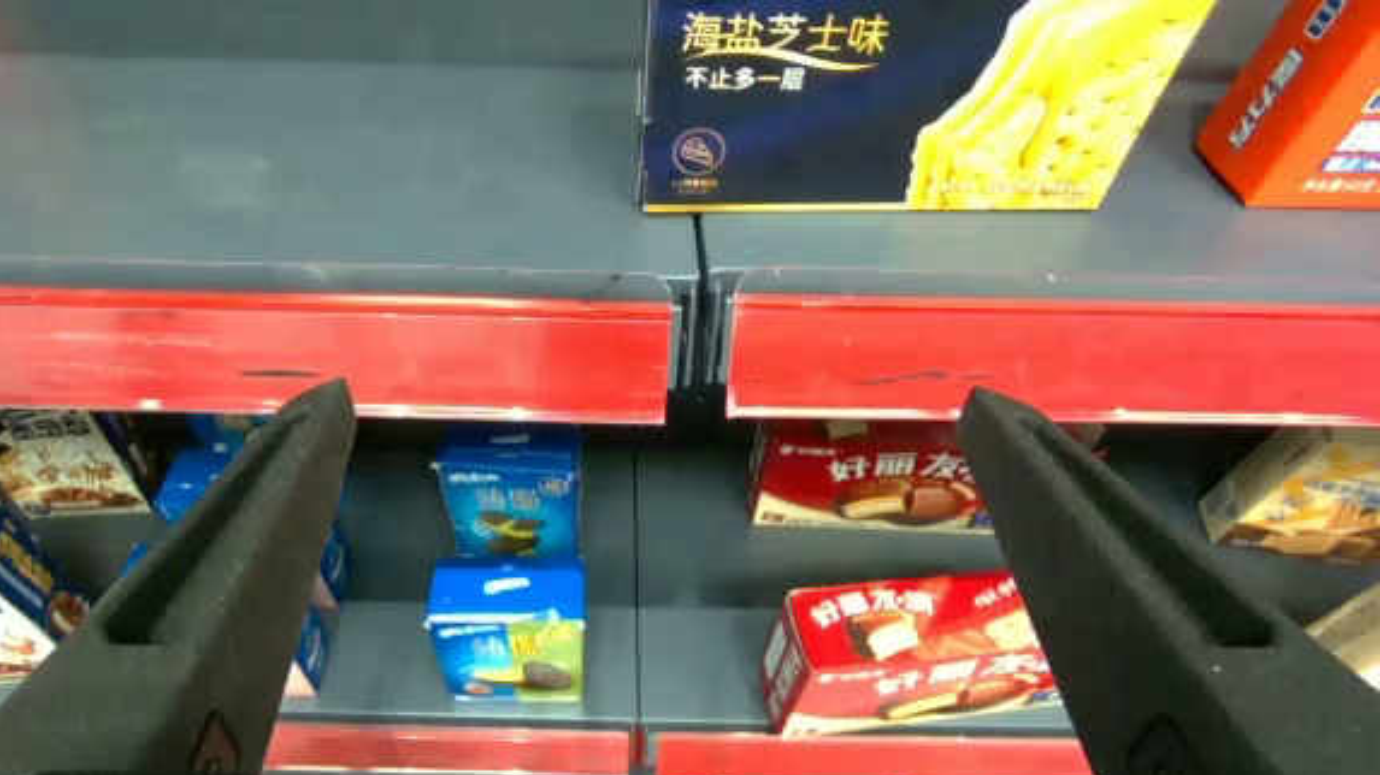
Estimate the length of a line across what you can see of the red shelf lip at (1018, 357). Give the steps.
Real size ≈ 19.4 cm
Edge pixels: (731, 357), (1342, 359)
Size in the image = √((1342 - 731)² + (359 - 357)²) = 611 px
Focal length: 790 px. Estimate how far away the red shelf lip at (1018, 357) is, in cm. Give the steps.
Distance from the camera = focal length × real size / size in the image = 790 × 19.4 / 611 = 25.1 cm
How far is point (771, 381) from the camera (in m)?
0.26
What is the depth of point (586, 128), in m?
0.31
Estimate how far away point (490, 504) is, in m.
0.58
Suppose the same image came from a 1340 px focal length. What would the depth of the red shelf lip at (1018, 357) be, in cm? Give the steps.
Distance from the camera = focal length × real size / size in the image = 1340 × 19.4 / 611 = 42.5 cm
